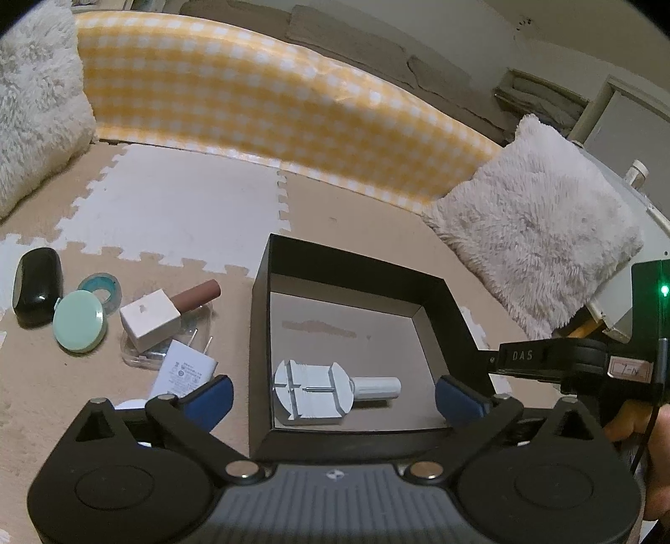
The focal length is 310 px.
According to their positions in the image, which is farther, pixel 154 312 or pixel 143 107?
pixel 143 107

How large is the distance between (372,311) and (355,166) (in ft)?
1.087

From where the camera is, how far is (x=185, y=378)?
0.183 meters

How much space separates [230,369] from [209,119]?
0.423 meters

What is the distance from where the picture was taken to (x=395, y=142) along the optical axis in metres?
0.496

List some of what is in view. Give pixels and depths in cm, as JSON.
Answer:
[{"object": "gingham-covered bumper", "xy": [268, 109], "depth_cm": 41.9}]

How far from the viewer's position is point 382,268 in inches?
12.12

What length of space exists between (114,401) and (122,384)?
1.5cm

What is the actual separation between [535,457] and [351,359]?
0.239 m

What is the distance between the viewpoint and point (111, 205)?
29.7 cm

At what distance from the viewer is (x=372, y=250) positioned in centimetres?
45.2

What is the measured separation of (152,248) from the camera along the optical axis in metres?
0.284

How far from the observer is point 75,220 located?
25.7 cm

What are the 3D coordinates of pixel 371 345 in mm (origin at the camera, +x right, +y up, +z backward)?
(38, -41, -315)

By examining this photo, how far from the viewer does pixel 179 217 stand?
0.333 metres

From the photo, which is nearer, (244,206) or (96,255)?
(96,255)

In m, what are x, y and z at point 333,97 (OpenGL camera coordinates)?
(-0.001, 0.325, -0.412)

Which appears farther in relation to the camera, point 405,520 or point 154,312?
point 154,312
